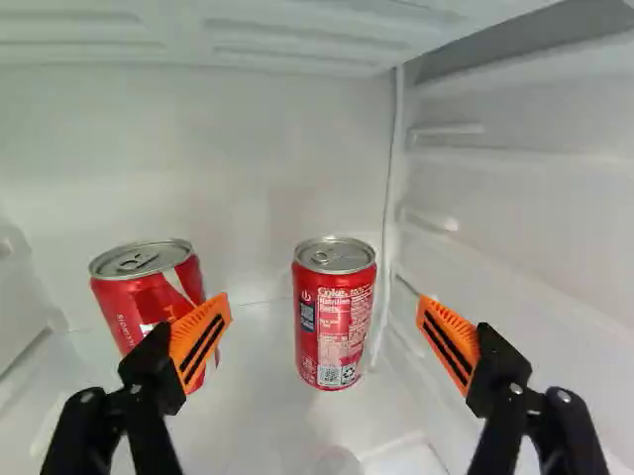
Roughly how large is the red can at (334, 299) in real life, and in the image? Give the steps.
Actual size ≈ 11.0 cm
Edge pixels: (334, 237), (334, 389)
Apparent size = 389 - 237 = 152 px
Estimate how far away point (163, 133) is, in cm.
21.2
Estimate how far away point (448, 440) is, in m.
0.26
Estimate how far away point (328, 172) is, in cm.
27.0
